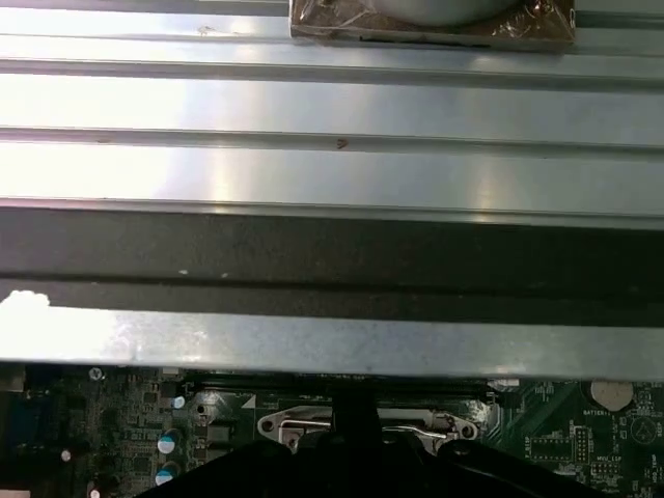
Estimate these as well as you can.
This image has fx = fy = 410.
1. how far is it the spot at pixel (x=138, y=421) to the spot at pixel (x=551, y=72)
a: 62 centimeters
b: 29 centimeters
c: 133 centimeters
b
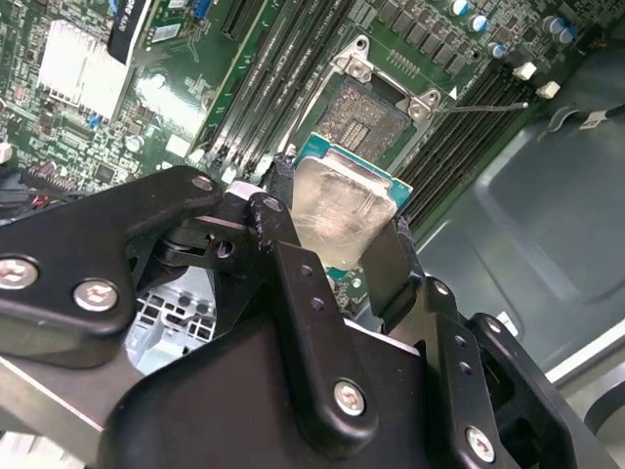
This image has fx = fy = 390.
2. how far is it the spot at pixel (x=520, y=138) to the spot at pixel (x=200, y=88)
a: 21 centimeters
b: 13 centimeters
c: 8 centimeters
a
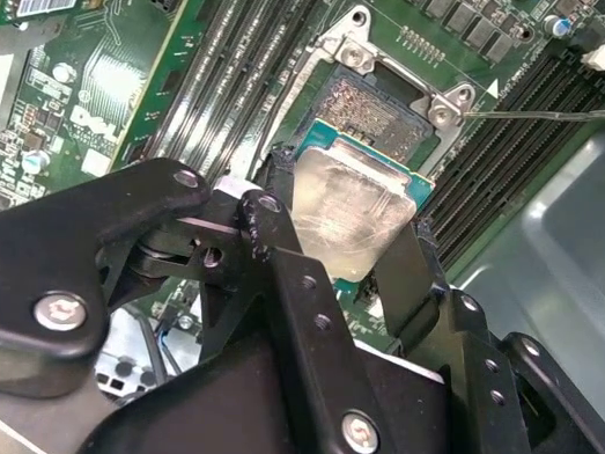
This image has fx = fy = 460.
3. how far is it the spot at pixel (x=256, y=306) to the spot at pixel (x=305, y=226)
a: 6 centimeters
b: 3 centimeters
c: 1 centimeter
a
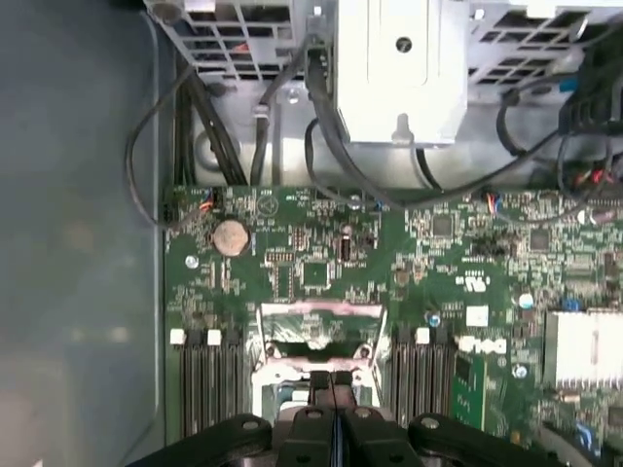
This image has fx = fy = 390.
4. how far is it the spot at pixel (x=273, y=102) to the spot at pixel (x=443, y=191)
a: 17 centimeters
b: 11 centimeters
b
